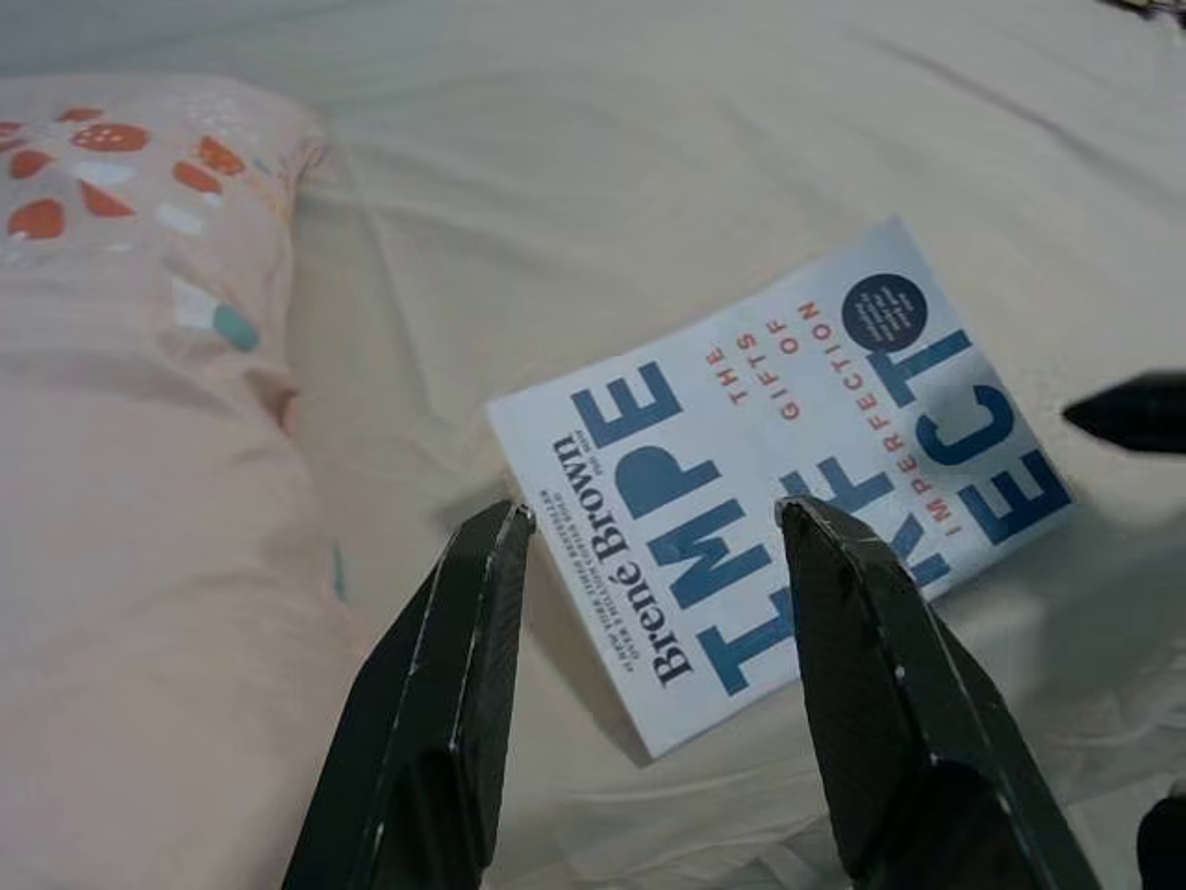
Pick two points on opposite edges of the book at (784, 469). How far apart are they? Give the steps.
Real size ≈ 20.3 cm
Edges: (564, 584), (988, 364)
Apparent size = √((988 - 564)² + (584 - 364)²) = 478 px
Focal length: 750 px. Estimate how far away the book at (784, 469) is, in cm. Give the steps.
Depth = focal length · real size / apparent size = 750 · 20.3 / 478 = 31.9 cm
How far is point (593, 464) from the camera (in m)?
0.301
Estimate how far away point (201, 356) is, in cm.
29.5
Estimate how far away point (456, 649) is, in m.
0.076
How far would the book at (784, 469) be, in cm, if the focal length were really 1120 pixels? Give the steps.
Depth = focal length · real size / apparent size = 1120 · 20.3 / 478 = 47.6 cm
